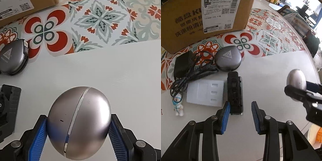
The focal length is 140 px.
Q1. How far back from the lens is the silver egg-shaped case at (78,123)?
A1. Approx. 9.5 cm

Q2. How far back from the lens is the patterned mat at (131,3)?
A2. Approx. 18.4 cm

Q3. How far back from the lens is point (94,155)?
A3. Approx. 14.9 cm

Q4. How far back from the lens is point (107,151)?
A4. Approx. 14.7 cm

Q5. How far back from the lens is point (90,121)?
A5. Approx. 9.5 cm

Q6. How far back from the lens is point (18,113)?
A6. Approx. 18.2 cm

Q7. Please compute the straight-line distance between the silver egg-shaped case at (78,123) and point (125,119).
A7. Approx. 8.1 cm

